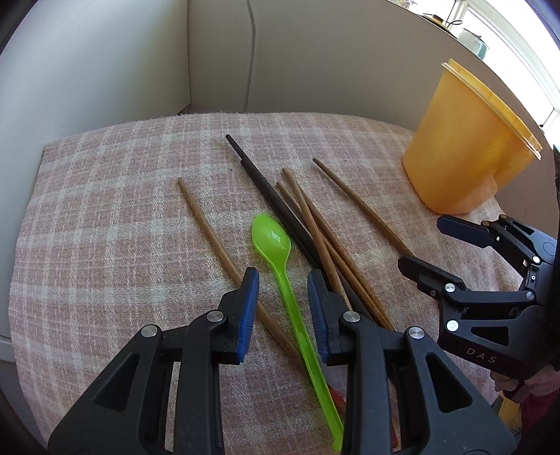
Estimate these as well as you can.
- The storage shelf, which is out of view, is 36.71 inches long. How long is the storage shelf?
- 36.71 inches
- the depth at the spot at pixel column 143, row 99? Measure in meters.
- 0.28 meters.
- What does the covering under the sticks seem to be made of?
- Woven fabric
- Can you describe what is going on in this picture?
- Several thin brown and black sticks and a bright green spoon lie on a surface covered with a checked cloth. A yellow container stands toward the upper right. Black gripper fingers reach in from the bottom, and another black mechanical part is at the right.
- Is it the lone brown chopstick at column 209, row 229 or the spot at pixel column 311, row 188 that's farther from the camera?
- The spot at pixel column 311, row 188.
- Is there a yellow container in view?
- Yes, there is a yellow container.
